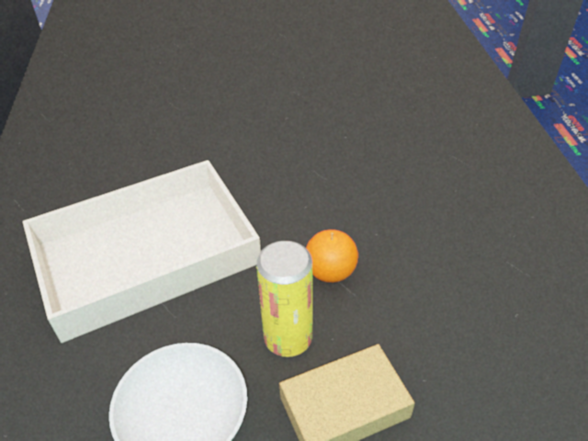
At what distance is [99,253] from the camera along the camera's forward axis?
2.377 feet

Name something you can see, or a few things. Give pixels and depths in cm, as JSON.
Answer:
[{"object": "can", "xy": [286, 297], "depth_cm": 53.7}, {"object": "box", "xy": [346, 398], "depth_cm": 54.7}]

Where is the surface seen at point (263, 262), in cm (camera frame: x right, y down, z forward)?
(-2.9, 3.9, 53.6)

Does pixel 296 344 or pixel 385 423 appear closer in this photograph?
pixel 385 423

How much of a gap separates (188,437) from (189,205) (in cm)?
33.1

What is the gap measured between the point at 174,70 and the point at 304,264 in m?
0.642

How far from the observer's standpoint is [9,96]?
1437 mm

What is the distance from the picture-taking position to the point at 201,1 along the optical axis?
1.245 meters

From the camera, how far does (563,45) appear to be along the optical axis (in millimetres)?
1961

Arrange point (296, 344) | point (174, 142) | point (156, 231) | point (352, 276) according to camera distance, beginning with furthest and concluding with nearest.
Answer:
1. point (174, 142)
2. point (156, 231)
3. point (352, 276)
4. point (296, 344)

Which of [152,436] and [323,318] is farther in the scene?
[323,318]

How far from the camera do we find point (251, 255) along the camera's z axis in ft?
2.279

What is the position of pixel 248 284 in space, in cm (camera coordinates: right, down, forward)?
(-5.5, 7.7, 68.8)

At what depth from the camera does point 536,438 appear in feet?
1.798

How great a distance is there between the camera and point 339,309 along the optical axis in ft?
2.164

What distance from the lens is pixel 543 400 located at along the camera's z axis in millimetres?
576

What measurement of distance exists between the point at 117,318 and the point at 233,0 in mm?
842
